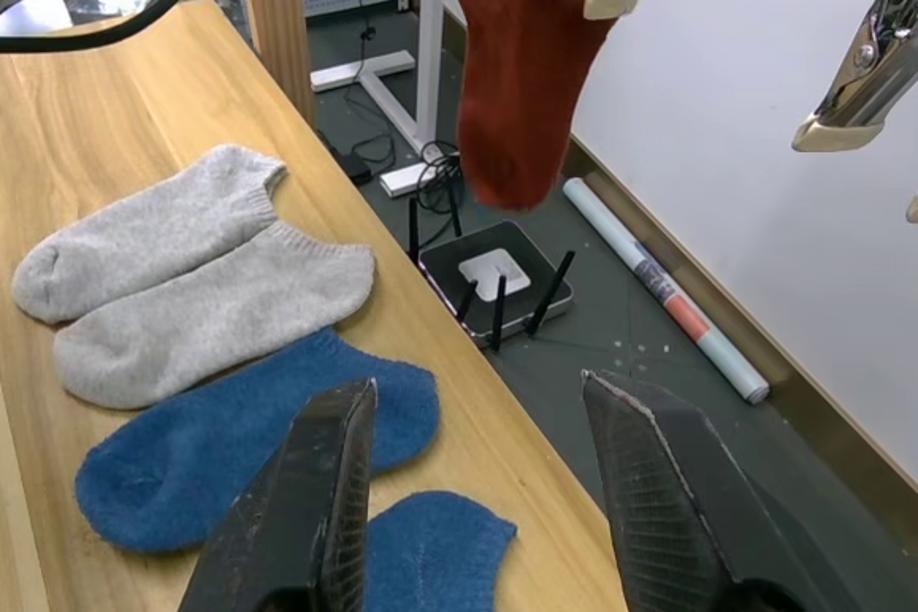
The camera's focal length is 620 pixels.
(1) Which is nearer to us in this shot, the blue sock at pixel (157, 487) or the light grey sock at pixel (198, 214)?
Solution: The nearer to the camera, of the blue sock at pixel (157, 487) and the light grey sock at pixel (198, 214), is the blue sock.
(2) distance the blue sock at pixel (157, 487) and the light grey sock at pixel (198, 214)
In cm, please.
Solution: Taking depth into account, the blue sock at pixel (157, 487) and the light grey sock at pixel (198, 214) are 19.2 centimeters apart.
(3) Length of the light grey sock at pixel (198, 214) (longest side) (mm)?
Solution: At full length, the light grey sock at pixel (198, 214) measures close to 188 millimeters.
